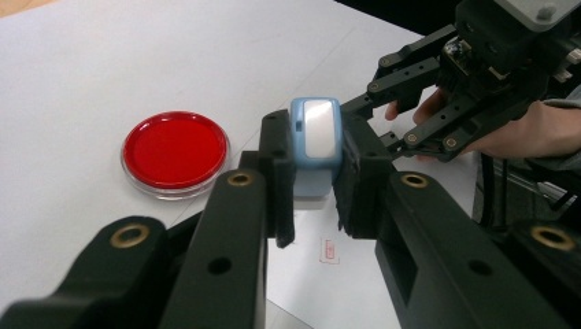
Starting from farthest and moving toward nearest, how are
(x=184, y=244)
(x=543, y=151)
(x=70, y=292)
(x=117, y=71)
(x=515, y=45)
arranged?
(x=117, y=71) > (x=543, y=151) > (x=515, y=45) > (x=184, y=244) > (x=70, y=292)

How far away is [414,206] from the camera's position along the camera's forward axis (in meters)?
0.068

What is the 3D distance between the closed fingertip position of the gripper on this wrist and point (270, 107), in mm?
196

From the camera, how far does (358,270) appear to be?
0.678 feet

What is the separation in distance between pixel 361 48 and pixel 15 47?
1.239ft

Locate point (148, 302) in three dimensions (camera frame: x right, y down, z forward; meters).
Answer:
(-0.026, 0.025, 0.055)

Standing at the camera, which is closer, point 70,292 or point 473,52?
point 70,292

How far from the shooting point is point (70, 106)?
250mm

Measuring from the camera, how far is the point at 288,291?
19.0 centimetres

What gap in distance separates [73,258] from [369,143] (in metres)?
0.191

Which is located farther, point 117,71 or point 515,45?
point 117,71

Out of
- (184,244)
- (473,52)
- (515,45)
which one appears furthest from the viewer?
(473,52)

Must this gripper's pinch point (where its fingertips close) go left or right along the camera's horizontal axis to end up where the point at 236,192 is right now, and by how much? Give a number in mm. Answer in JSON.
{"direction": "left", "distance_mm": 18}

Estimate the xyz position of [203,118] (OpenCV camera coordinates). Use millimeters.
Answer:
(-73, -39, 248)

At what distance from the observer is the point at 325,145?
3.84 inches

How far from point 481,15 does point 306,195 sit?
0.489ft

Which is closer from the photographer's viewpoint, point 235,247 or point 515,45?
point 235,247

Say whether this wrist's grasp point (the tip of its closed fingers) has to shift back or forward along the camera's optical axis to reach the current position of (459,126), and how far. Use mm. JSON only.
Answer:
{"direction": "forward", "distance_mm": 77}

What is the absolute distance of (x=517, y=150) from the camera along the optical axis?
21.8 cm

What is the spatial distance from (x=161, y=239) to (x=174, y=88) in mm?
258

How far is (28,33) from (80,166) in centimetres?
18.7

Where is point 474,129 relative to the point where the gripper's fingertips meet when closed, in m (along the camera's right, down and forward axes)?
(0.103, -0.016, 0.065)

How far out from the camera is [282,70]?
1.107 feet

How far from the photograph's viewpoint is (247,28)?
0.380 m

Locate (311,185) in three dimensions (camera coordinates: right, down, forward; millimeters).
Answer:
(7, 7, 106)

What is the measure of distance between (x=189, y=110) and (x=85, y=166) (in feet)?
0.313

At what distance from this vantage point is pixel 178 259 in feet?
0.226
